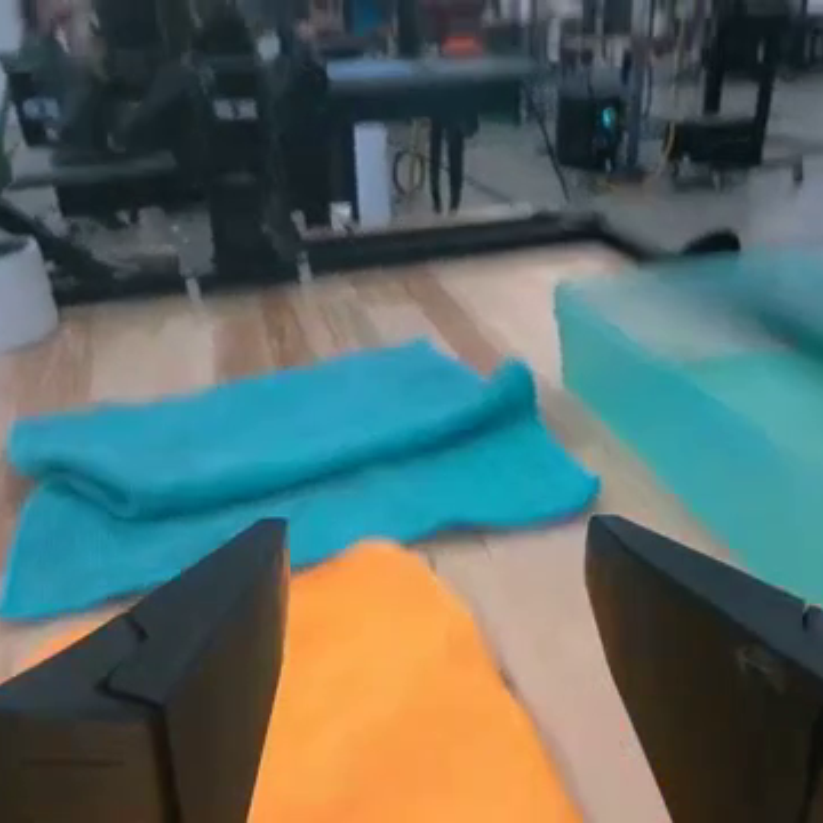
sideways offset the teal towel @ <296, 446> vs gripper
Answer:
Left by 5 cm
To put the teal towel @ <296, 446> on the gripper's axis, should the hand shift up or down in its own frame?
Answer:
Down
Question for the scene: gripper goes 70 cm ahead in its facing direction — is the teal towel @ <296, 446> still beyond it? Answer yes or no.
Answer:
No
